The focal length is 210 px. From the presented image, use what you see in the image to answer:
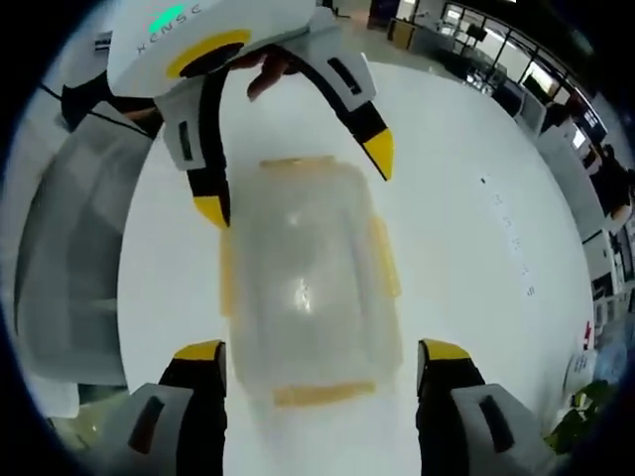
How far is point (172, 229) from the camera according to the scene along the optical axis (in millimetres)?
213

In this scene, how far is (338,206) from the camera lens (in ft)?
0.77

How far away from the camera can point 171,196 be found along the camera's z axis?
9.07 inches

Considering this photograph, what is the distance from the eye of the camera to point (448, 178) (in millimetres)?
267

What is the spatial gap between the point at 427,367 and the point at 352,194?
0.664 ft

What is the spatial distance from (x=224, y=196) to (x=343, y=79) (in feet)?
0.37

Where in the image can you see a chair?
[64,268]

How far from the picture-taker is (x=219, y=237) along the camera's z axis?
212 mm

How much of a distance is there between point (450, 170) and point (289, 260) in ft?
0.92

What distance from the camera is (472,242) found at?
0.747 ft

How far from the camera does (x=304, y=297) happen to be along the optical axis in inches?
7.65

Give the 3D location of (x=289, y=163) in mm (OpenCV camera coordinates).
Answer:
(-40, -103, 254)

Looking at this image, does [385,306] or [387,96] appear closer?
[385,306]

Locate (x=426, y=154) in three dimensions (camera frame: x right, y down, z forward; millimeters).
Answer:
(167, -142, 282)

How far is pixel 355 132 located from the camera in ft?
0.36

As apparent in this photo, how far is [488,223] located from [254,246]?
12.78 inches

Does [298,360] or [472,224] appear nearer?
[298,360]
